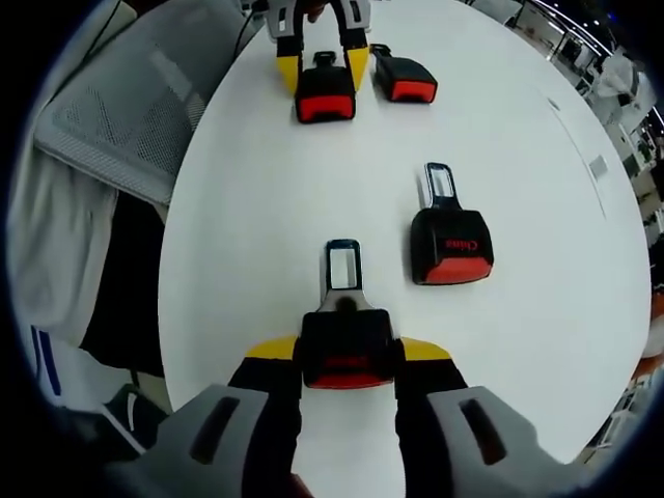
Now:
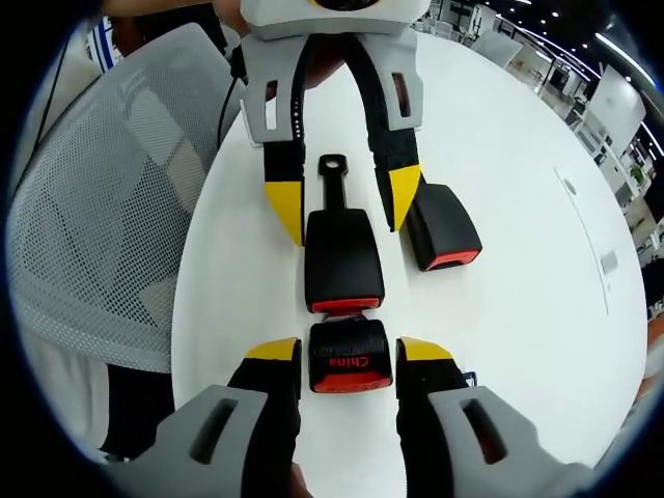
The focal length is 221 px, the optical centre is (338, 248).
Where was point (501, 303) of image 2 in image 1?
[471, 137]
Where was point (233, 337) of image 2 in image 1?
[238, 145]
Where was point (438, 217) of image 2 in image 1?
[398, 66]
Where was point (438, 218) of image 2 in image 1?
[398, 66]
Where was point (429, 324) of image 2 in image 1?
[399, 131]
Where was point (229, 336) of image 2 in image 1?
[234, 146]
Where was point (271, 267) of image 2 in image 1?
[274, 103]
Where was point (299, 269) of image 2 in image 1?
[295, 102]
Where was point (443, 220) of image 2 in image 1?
[403, 67]
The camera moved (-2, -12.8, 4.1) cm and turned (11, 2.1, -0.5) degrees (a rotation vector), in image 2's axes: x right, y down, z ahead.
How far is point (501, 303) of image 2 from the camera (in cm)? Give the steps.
In image 1: (471, 137)
Lens distortion: too large to triangulate
Estimated depth: about 15.8 cm
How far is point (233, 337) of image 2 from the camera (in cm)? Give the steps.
In image 1: (238, 145)
Lens distortion: too large to triangulate
Estimated depth: about 14.3 cm
